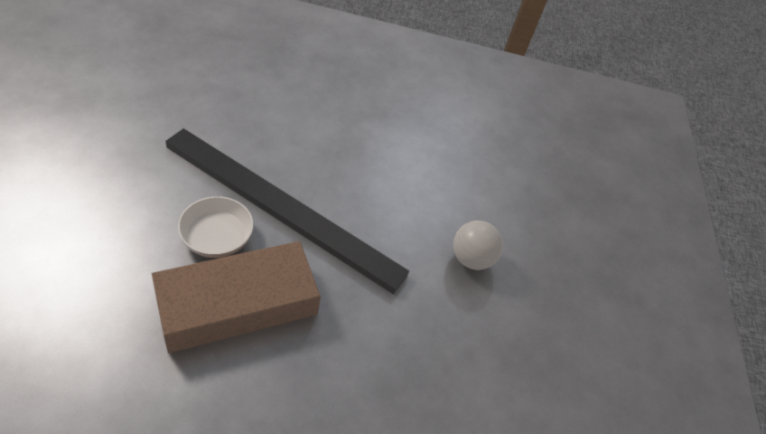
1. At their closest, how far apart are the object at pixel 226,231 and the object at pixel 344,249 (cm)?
1.8 cm.
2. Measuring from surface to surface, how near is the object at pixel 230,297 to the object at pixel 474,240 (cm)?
12.8 cm.
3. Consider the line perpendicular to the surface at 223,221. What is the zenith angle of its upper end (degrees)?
0 deg.
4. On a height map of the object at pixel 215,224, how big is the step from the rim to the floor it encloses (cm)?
1.3 cm.
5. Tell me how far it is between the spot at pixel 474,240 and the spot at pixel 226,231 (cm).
21.1 cm.
